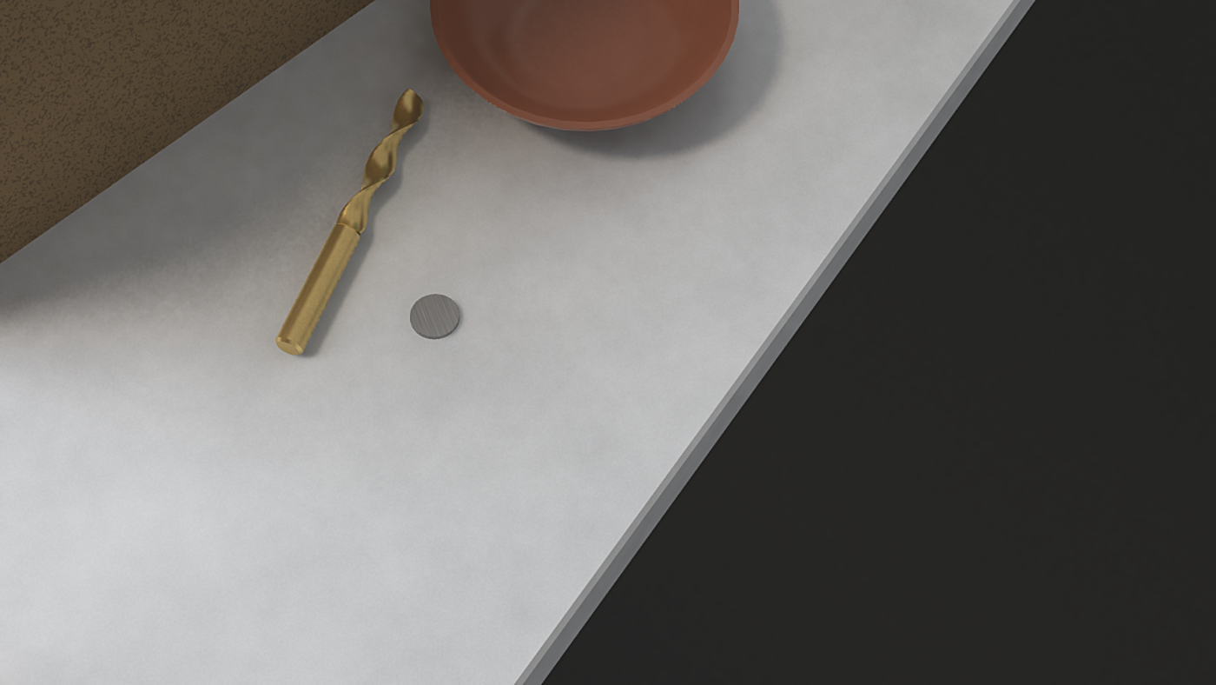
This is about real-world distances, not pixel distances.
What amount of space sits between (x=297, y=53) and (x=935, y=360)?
1.04 metres

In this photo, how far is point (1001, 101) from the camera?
1.81 m

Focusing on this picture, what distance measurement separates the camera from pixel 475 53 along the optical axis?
71.1cm

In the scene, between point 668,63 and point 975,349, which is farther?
point 975,349

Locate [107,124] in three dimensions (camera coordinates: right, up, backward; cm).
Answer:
(-18.5, 8.0, -66.6)

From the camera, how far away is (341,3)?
72.1 cm

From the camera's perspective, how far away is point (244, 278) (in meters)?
0.67

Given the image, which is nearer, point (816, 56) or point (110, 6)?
point (110, 6)

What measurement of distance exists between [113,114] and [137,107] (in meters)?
0.01

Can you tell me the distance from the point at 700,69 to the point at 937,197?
3.574 ft

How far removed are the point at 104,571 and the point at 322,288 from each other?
0.13 metres

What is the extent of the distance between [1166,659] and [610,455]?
1035 millimetres

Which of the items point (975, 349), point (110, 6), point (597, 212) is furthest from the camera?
point (975, 349)

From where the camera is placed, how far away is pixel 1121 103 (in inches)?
71.21

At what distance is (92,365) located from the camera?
0.66 metres

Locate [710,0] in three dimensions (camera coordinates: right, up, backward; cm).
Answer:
(4.1, 13.6, -71.8)

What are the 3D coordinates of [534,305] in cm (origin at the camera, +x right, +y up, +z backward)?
(-2.7, 1.4, -67.0)

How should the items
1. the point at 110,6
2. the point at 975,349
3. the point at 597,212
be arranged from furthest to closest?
the point at 975,349
the point at 597,212
the point at 110,6

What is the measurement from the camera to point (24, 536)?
623 millimetres

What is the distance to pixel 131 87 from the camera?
661 millimetres

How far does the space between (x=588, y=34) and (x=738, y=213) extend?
100mm

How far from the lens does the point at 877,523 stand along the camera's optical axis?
1589 millimetres

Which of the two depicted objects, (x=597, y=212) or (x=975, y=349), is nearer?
(x=597, y=212)
